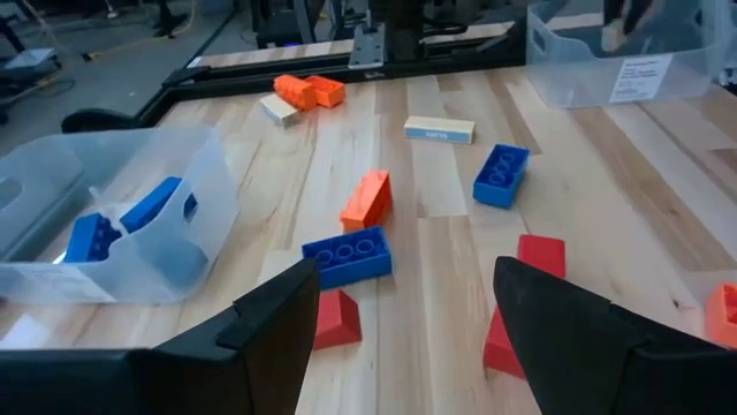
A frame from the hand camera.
[request] A curtain is raised over the photo from its bottom edge. Which of the wood block near (423, 127) or the orange block near (364, 212) gets covered first?
A: the wood block
B: the orange block
[reply] B
[request] Trimming the image from the bottom edge upward, which of the blue block near (351, 255) or the wood block near (423, 127) stays visible longer?
A: the blue block
B: the wood block
[reply] B
